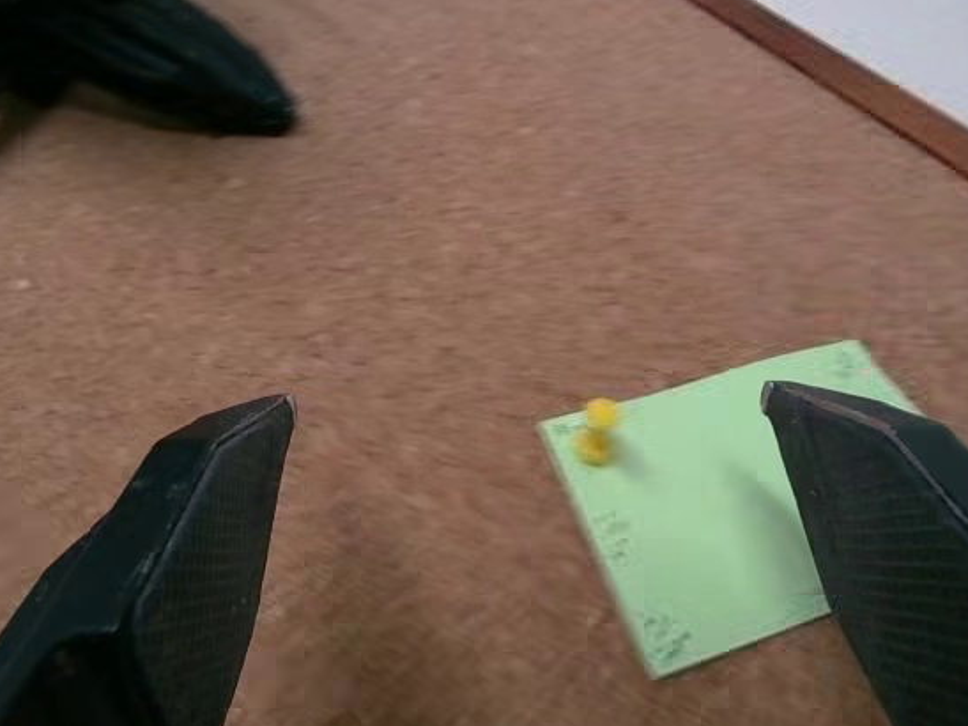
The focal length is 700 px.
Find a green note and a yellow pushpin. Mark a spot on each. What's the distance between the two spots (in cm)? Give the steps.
Green note: at (689, 517), depth ≈ 13.1 cm
Yellow pushpin: at (593, 445), depth ≈ 13.5 cm
Difference across the image ≈ 2.2 cm
Depth difference = 13.5 − 13.1 = 0.4 cm
Total distance = √(difference across the image² + depth difference²) = √(2.2² + 0.4²) = 2.2 cm
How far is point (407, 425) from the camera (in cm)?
14.3
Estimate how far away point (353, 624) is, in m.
0.119
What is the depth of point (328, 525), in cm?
12.9
